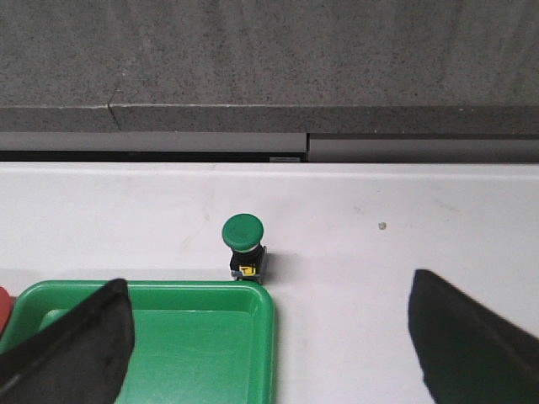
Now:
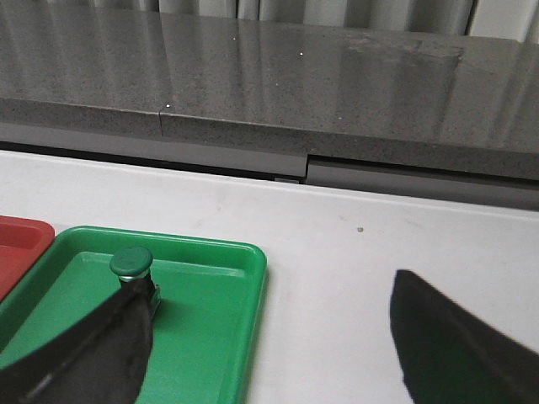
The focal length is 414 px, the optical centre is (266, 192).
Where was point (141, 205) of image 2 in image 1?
[112, 226]
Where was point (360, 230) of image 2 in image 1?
[383, 226]
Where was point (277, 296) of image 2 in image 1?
[291, 346]
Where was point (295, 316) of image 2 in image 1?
[315, 373]
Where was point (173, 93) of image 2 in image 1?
[124, 66]
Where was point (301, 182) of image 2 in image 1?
[302, 159]
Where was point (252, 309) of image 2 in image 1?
[262, 385]
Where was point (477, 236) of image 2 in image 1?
[527, 216]
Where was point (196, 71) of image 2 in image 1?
[150, 19]
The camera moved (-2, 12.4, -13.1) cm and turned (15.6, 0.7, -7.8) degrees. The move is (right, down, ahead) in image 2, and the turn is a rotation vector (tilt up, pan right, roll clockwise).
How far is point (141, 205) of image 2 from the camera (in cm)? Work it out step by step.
Same point in image 1: (112, 226)
Lens distortion: small
Without the rotation = (112, 226) rotated by (-15.6, -0.7, 7.8) degrees = (86, 322)
Shift in y = 322 - 205 = 117 px
Pixels from centre = 322 - 192 = 130 px
Depth = (focal length × move down - pixels from centre × move ahead) / shift = (414 × 12.4 - 130 × (-13.1)) / 117 = (5133.6 - (-1703)) / 117 = 6836.6 / 117 = 58.4 cm
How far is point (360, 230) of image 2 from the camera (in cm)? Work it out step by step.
Same point in image 1: (383, 226)
Lens distortion: small
Without the rotation = (383, 226) rotated by (-15.6, -0.7, 7.8) degrees = (371, 361)
Shift in y = 361 - 230 = 131 px
Pixels from centre = 361 - 192 = 169 px
Depth = (focal length × move down - pixels from centre × move ahead) / shift = (414 × 12.4 - 169 × (-13.1)) / 131 = (5133.6 - (-2213.9)) / 131 = 7347.5 / 131 = 56.1 cm
